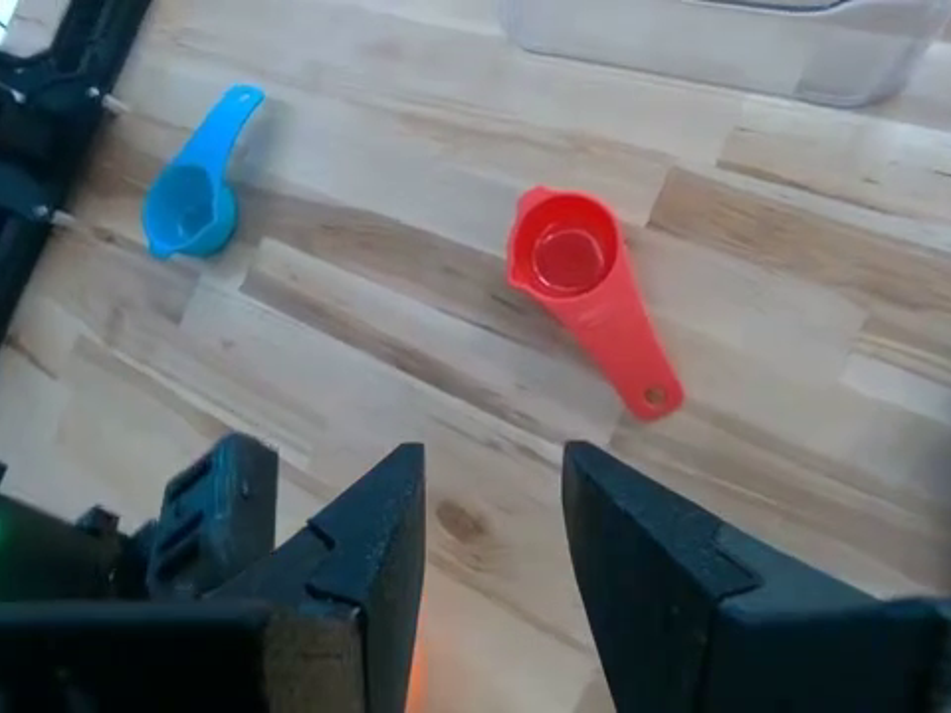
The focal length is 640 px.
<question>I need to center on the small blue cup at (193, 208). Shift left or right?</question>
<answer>Looks like left.</answer>
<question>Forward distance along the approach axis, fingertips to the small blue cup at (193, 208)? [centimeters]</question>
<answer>Around 38.0 centimeters to go.</answer>
